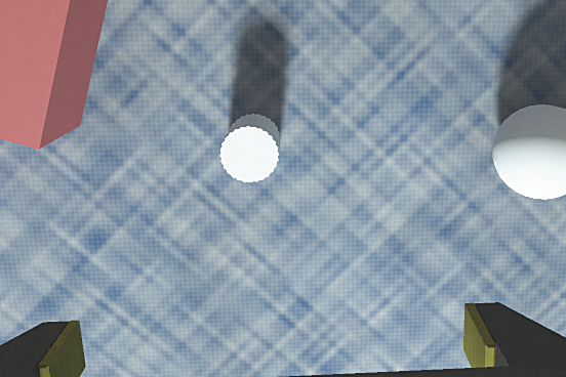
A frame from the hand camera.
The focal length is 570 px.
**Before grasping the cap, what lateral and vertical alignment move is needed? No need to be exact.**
10 millimetres to the left, then 29 millimetres up

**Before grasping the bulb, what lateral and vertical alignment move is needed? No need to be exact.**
85 millimetres to the right, then 31 millimetres up

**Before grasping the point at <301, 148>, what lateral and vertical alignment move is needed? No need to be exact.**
6 millimetres to the right, then 23 millimetres up

